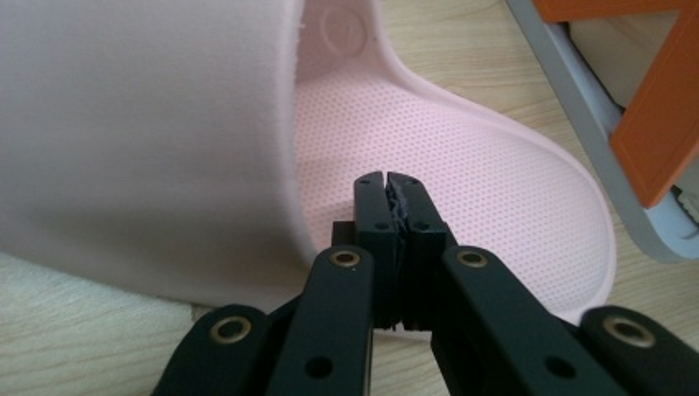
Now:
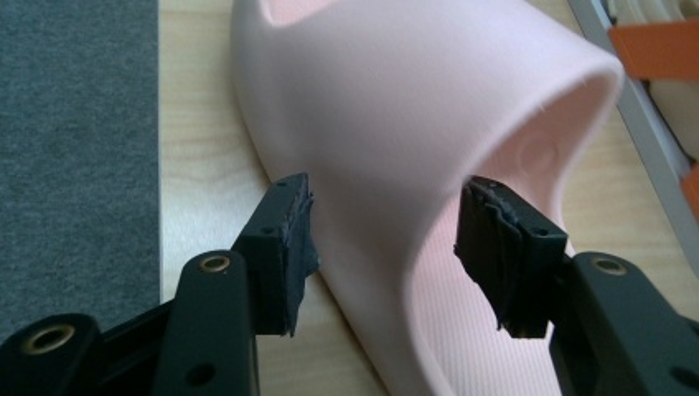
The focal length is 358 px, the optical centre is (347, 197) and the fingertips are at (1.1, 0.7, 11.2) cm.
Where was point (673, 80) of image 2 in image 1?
[592, 20]
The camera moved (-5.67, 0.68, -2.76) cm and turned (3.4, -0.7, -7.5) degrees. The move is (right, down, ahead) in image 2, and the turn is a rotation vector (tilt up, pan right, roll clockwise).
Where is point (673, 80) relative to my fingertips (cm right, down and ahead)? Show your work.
Same point in image 1: (592, 20)
Lens distortion: small
Without the rotation = (592, 20) rotated by (-3.4, 0.7, 7.5) degrees = (612, 77)
Disparity in x = 612 - 673 = -61 px
Pixels from centre = 612 - 347 = 265 px
Depth = (focal length × move right - pixels from centre × move ahead) / disparity = (358 × (-5.67) - 265 × (-2.76)) / (-61) = (-2029.86 - (-731.4)) / (-61) = -1298.46 / (-61) = 21.3 cm
Right of the camera ≈ 19.6 cm
Down from the camera ≈ -7.0 cm
From the fingertips = (right, down, depth) - fingertips = (19.6, -7.0, 21.3) - (1.1, 0.7, 11.2) = (18.5, -7.7, 10.1) cm
Between the fingers? no
